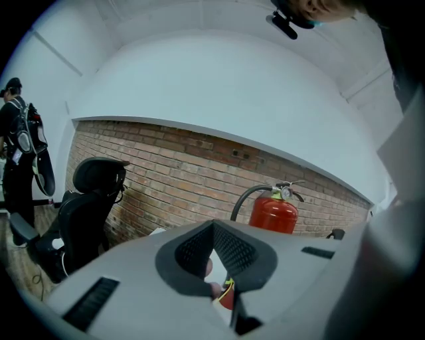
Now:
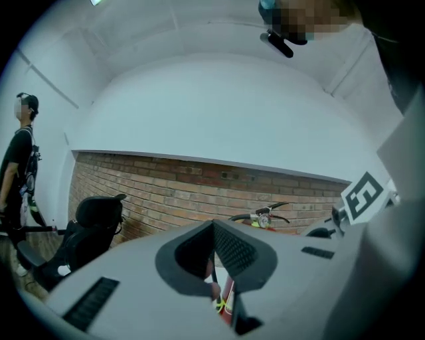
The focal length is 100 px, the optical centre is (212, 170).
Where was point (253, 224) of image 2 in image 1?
[273, 196]
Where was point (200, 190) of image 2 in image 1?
[208, 165]
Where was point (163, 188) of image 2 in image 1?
[169, 159]
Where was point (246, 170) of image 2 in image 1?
[257, 151]
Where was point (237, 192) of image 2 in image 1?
[246, 171]
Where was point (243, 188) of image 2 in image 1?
[252, 169]
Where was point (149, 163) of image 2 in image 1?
[157, 131]
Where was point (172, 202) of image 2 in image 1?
[178, 175]
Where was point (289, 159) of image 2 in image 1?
[301, 147]
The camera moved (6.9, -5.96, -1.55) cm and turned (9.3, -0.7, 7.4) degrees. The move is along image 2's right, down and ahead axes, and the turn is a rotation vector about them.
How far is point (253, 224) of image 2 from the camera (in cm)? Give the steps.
Same point in image 1: (273, 196)
Lens distortion: too large to triangulate
Estimated depth ≈ 24.6 cm
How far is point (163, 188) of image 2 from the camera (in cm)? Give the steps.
Same point in image 1: (169, 159)
Lens distortion: small
Without the rotation = (169, 159) rotated by (-9.3, 0.7, -7.4) degrees = (170, 181)
Parallax in x = 170 − 163 = 7 px, too small to triangulate
Estimated depth ≈ 66.2 cm
